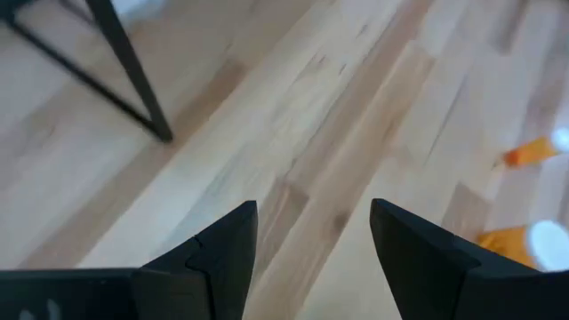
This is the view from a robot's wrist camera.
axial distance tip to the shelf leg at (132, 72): 8.7 centimeters
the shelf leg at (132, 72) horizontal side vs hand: left
